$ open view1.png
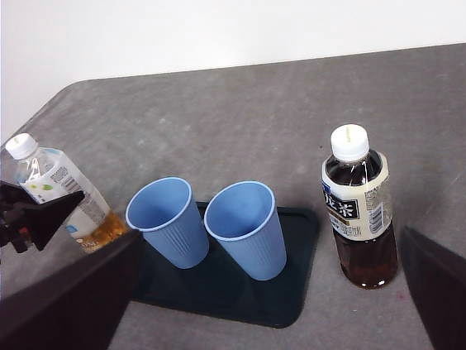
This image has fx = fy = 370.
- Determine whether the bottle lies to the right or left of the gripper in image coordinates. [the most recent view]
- right
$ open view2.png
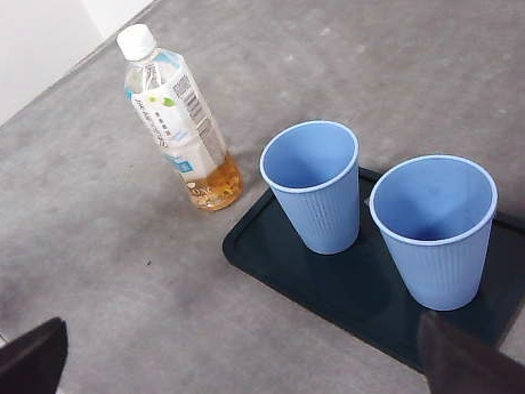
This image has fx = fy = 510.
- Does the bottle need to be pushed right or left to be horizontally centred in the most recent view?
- right
